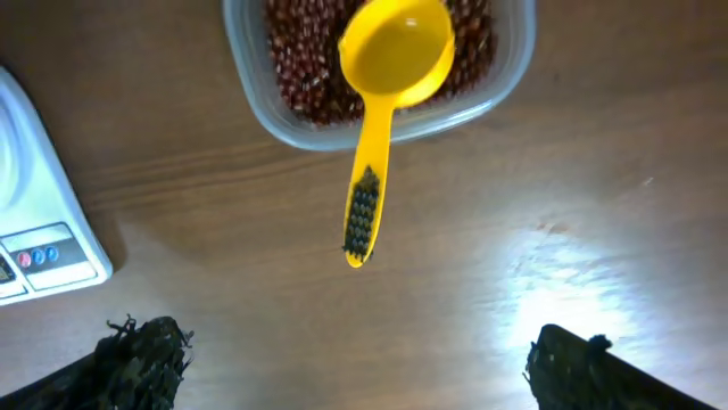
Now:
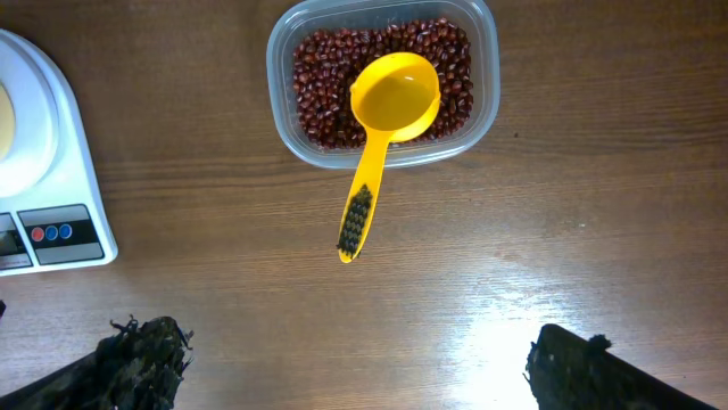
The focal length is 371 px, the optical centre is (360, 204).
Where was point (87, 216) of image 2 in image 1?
[70, 235]
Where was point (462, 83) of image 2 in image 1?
[481, 20]
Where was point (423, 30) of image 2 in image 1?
out of view
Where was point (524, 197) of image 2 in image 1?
[571, 155]
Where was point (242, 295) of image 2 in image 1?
[253, 301]
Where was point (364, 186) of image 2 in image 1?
[368, 168]
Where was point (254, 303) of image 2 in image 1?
[267, 308]
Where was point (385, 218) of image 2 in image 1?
[401, 199]
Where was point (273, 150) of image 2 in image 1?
[261, 135]
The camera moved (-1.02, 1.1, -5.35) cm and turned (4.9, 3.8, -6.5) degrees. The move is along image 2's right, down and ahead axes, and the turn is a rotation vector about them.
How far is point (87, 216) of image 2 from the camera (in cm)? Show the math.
Same point in image 1: (70, 235)
Lens distortion: small
Without the rotation = (70, 235) rotated by (-4.9, -3.8, 6.5) degrees = (22, 233)
Parallax in x = 22 - 87 = -65 px
Pixels from centre = 22 - 360 = -338 px
Depth = (focal length * move right - pixels from centre * move ahead) / parallax = (371 * (-1.02) - (-338) * (-5.35)) / (-65) = (-378.42 - 1808.3) / (-65) = -2186.72 / (-65) = 33.6 cm
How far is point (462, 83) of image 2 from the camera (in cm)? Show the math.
Same point in image 1: (481, 20)
Lens distortion: small
Without the rotation = (481, 20) rotated by (-4.9, -3.8, 6.5) degrees = (468, 74)
Parallax in y = 74 - 83 = -9 px, too small to triangulate
Depth ~ 28.2 cm
